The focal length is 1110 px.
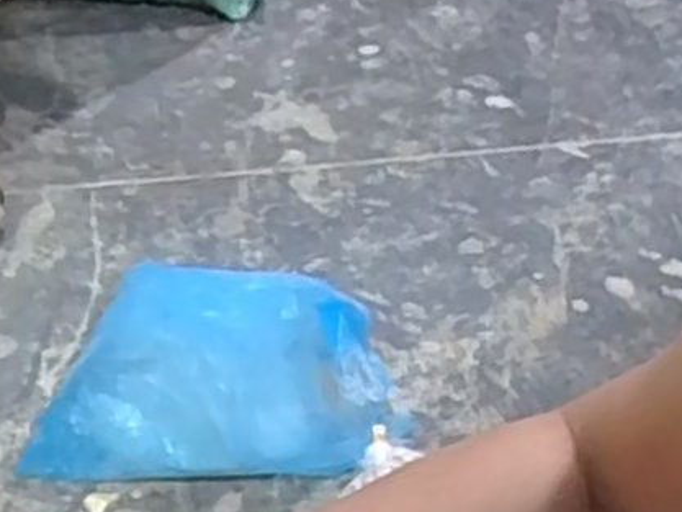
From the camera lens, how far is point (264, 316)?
0.797 m

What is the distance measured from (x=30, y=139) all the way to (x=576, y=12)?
0.633 m

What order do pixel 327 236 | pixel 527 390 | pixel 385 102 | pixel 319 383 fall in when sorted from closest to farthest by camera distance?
pixel 319 383, pixel 527 390, pixel 327 236, pixel 385 102

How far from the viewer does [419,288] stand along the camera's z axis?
98.5 cm

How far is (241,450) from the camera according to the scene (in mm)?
795

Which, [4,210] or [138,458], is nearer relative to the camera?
[138,458]

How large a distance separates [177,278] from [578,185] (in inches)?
16.64

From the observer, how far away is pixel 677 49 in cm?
124.4

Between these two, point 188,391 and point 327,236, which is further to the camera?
point 327,236

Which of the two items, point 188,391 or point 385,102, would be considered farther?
point 385,102

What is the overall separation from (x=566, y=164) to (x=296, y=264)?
289mm

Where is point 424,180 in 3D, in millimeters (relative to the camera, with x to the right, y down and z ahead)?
(81, -73, 1096)

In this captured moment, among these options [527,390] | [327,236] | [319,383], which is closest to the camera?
[319,383]

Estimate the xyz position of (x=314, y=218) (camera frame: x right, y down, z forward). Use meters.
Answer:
(-0.025, -0.036, 1.065)

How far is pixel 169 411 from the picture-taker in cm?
82.0

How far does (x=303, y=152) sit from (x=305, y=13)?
0.863 ft

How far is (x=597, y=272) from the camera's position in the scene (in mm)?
988

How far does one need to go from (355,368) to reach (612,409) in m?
0.423

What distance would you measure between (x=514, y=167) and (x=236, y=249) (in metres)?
0.291

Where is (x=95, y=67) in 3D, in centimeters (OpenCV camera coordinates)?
(-28.1, -21.5, 126.4)

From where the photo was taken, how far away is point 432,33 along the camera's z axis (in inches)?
50.66

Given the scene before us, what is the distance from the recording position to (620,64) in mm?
1235

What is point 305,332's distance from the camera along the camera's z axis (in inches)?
31.15
